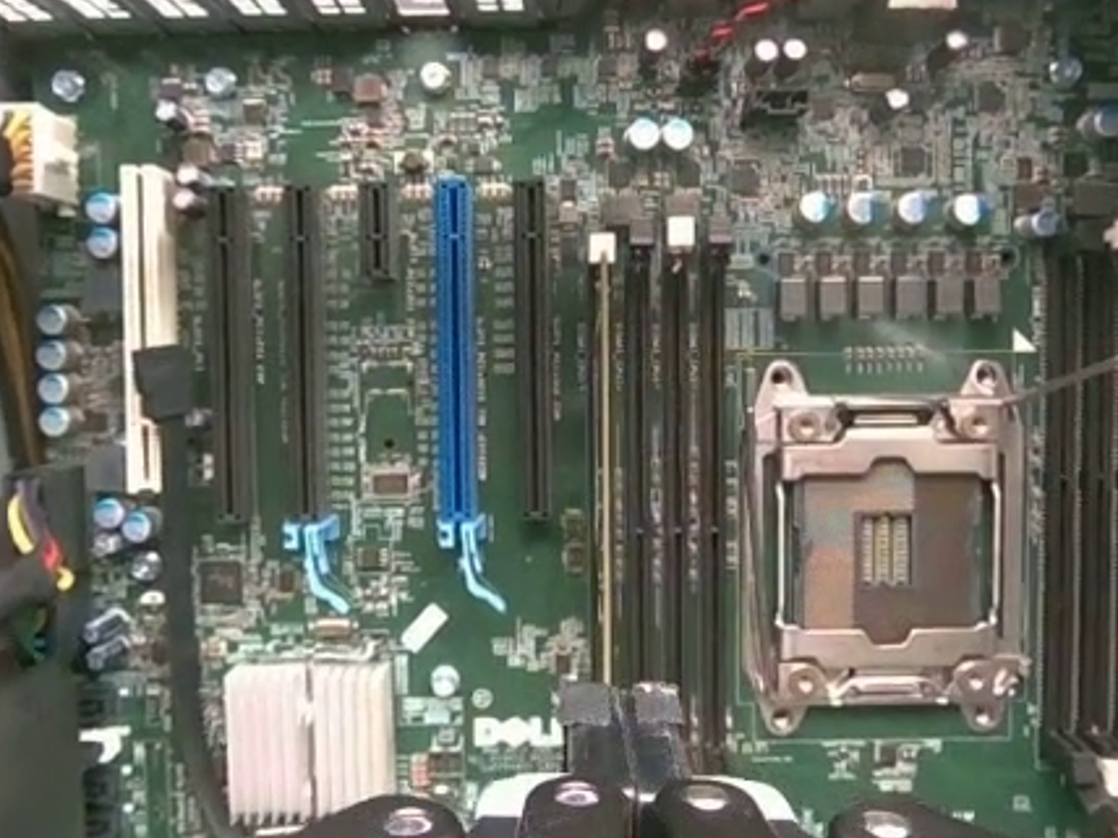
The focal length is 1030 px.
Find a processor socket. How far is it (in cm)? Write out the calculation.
Location: (884, 520)
Endpoints: (881, 396), (885, 702)
Size in pixels = √((885 - 881)² + (702 - 396)²) = 306 px
Physical size ≈ 8.5 cm
Depth = focal length × physical size / size in pixels = 1030 × 8.5 / 306 = 28.6 cm
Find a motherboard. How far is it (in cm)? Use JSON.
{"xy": [622, 343], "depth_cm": 28.4}
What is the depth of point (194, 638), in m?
0.29
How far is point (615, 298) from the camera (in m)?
0.28
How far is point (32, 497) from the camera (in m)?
0.26
